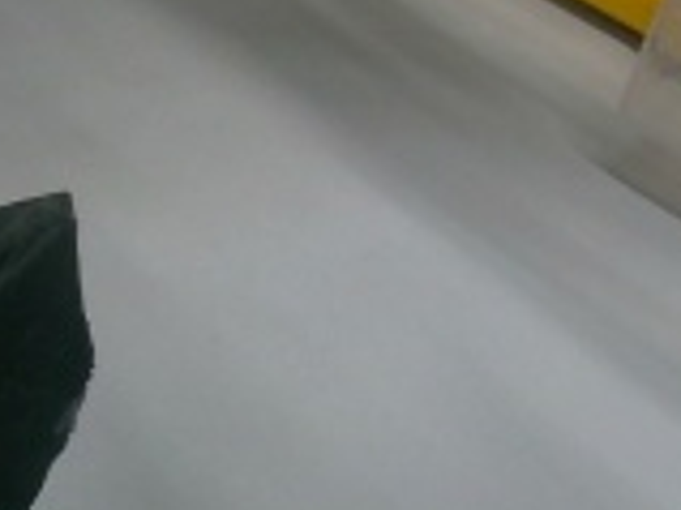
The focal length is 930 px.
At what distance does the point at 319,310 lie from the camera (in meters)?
0.215

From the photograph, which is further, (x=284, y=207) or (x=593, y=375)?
(x=284, y=207)

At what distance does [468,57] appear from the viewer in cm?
30.4

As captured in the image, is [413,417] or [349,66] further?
[349,66]

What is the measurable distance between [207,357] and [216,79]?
0.103 meters

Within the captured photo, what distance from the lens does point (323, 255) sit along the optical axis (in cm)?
22.8

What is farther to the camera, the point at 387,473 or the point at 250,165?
the point at 250,165

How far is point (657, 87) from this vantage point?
0.788 ft

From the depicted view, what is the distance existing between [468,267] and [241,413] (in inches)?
2.83

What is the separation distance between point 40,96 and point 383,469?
0.463 ft

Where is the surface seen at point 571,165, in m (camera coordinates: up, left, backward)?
(0.027, -0.069, -0.271)

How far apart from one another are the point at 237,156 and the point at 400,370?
78mm

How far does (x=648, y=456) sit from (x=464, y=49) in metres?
0.157

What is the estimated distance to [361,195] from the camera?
0.807 feet

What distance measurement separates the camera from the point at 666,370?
21.8 cm

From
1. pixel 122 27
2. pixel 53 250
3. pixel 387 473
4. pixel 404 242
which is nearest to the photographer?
pixel 53 250

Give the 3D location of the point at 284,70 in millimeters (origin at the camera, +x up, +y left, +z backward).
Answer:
(56, 17, -281)

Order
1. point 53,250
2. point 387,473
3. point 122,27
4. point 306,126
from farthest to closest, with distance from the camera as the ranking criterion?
point 122,27 > point 306,126 > point 387,473 > point 53,250

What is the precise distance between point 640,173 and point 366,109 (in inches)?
3.21

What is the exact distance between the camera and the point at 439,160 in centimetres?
26.2

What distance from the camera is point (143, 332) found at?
0.666ft

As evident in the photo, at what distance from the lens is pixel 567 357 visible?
21.6cm

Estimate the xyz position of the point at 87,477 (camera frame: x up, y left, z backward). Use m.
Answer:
(-0.041, 0.046, -0.177)
